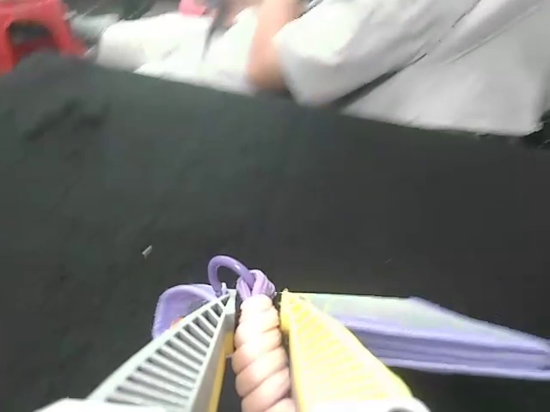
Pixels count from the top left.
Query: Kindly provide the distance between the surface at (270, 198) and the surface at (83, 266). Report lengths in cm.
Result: 18.4 cm
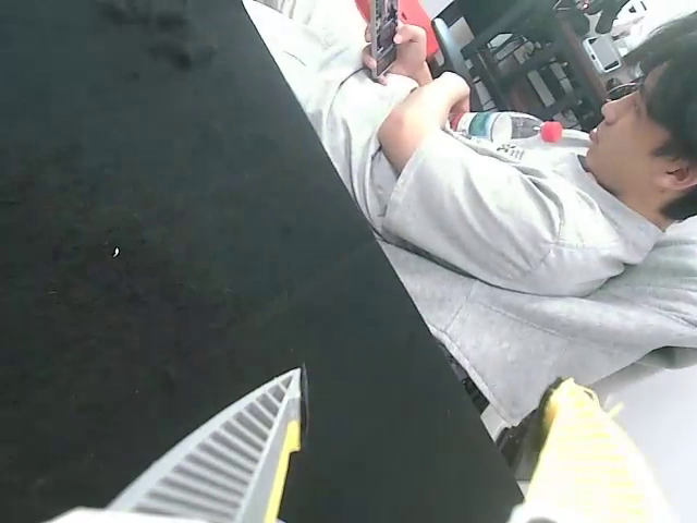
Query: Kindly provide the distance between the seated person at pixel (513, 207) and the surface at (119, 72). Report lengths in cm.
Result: 45.3 cm
